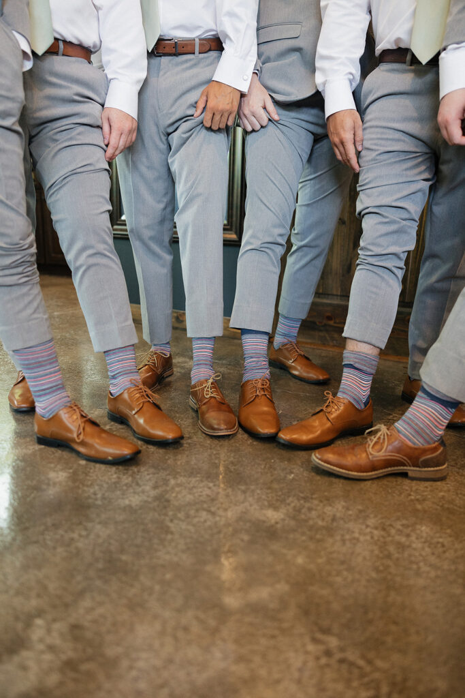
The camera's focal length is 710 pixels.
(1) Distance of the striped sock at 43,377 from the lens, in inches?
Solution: Close to 65 inches.
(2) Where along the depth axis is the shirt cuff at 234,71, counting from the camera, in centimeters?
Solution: Its depth is about 184 centimeters.
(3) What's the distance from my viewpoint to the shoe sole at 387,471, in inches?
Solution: Around 63 inches.
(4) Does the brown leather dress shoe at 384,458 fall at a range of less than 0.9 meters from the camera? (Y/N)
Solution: N
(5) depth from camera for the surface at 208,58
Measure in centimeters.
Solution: About 188 centimeters from the camera.
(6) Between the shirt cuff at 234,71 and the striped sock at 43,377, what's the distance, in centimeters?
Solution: It's about 92 centimeters.
